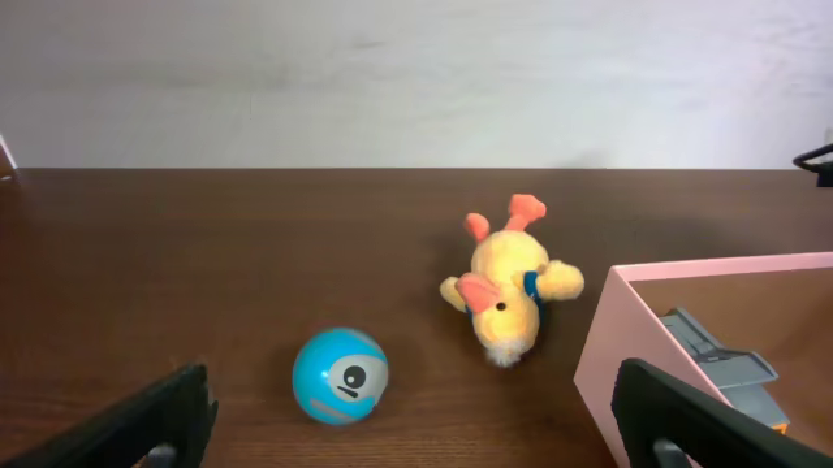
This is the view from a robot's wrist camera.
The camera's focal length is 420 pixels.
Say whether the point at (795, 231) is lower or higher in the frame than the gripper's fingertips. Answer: Higher.
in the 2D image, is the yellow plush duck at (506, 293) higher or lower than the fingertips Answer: Higher.
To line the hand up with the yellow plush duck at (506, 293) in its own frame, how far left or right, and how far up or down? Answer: Right 6.6 centimeters and down 10.4 centimeters.
